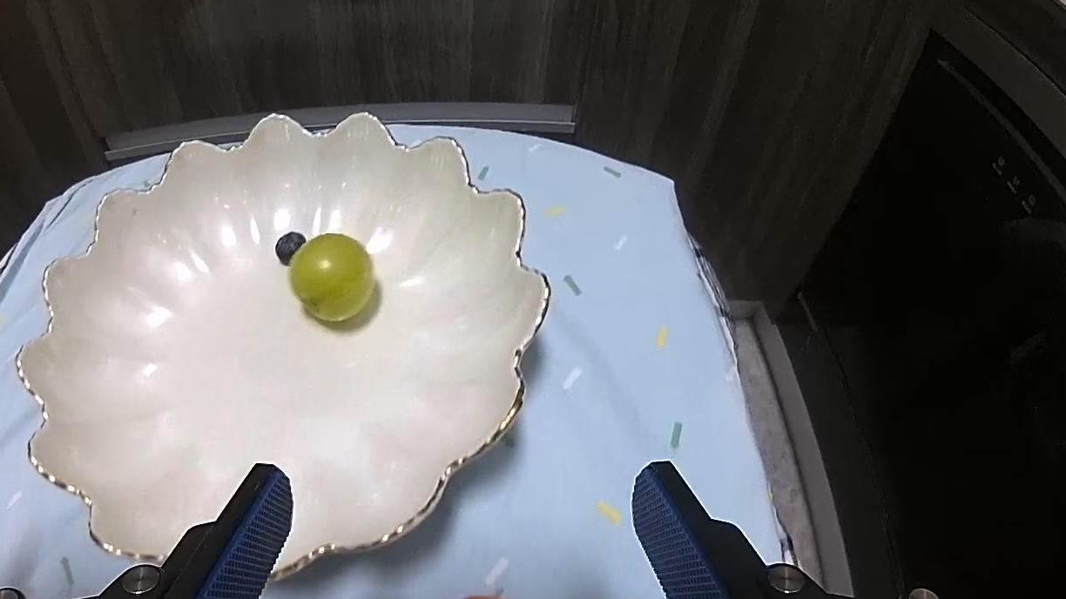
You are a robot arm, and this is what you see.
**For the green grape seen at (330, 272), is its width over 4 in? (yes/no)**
No

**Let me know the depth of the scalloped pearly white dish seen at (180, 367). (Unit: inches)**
Approx. 11.5 in

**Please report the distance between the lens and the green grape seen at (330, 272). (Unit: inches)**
Approx. 11.0 in

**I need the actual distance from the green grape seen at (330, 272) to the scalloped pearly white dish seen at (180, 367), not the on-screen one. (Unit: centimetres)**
Approx. 11.3 cm

